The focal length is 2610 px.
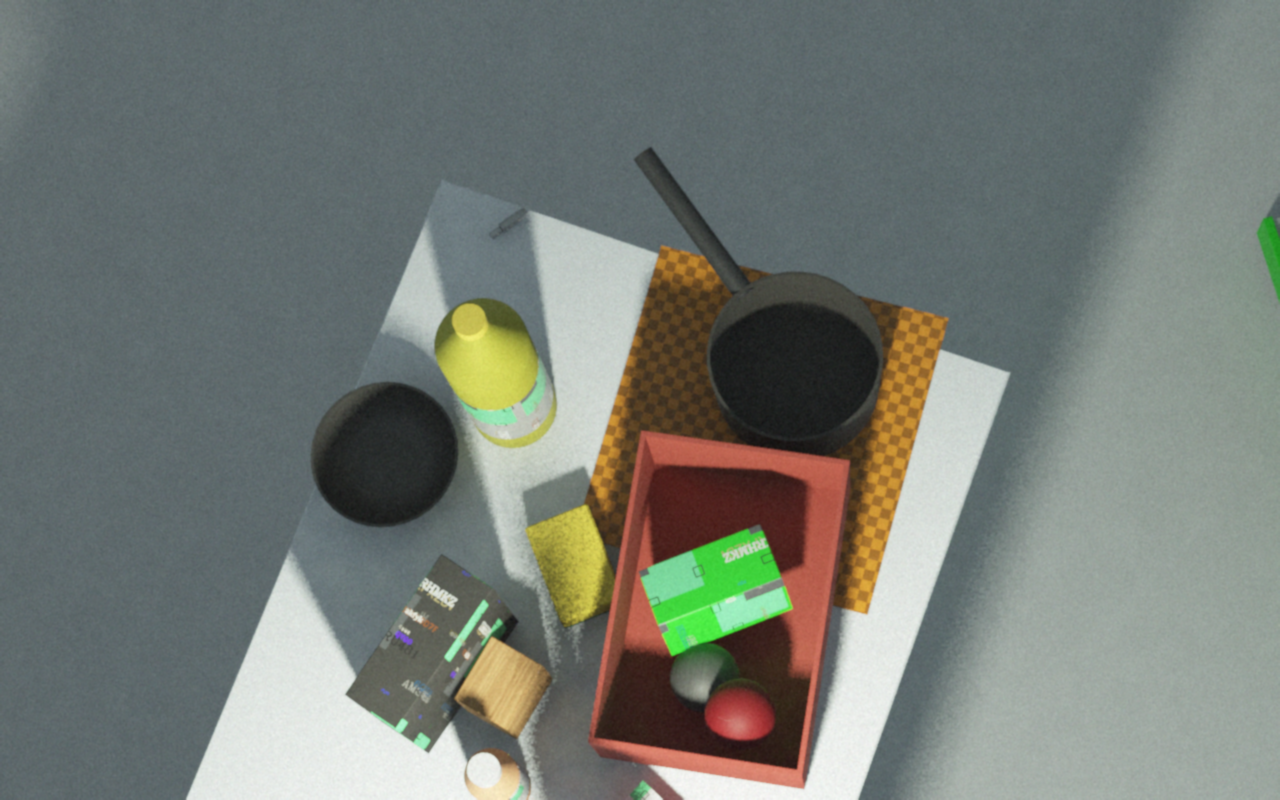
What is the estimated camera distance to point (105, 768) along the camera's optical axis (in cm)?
344.7

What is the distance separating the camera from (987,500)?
11.283 ft

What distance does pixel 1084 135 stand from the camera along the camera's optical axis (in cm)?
355.4

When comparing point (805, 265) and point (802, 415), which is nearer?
point (802, 415)

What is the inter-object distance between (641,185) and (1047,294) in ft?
1.88

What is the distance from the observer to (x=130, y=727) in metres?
3.46

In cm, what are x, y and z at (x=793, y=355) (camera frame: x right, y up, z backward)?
(15.4, 4.5, -261.5)

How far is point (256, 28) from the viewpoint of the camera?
12.122 ft

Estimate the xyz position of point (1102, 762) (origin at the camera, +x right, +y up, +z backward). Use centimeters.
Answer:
(59.1, -46.4, -334.2)

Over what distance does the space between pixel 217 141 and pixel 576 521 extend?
51.65 inches

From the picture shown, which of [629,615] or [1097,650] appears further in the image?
[1097,650]

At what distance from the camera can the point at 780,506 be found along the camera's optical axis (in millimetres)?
2579

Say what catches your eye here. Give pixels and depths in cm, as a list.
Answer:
- plug [509, 223]: 266.9 cm
- box [431, 653]: 238.7 cm

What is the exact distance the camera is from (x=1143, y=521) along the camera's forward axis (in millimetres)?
3415

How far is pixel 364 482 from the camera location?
2.62 meters

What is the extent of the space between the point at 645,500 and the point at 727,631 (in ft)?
0.52

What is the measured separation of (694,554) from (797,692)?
180mm

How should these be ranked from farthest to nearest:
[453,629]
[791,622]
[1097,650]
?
[1097,650] → [791,622] → [453,629]
